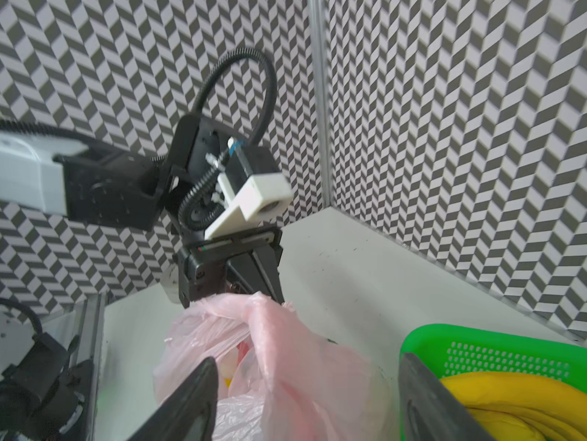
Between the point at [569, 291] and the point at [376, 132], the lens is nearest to the point at [569, 291].
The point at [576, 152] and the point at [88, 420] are 83.1 centimeters apart.
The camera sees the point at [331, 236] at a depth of 73.6 centimeters.
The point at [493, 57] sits 39.7 centimeters from the camera.
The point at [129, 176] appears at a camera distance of 23.6 centimeters.
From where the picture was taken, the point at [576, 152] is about 33.8 centimeters away.
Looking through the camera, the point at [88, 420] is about 39.2 centimeters away.
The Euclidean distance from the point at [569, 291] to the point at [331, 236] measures 49.5 centimeters.
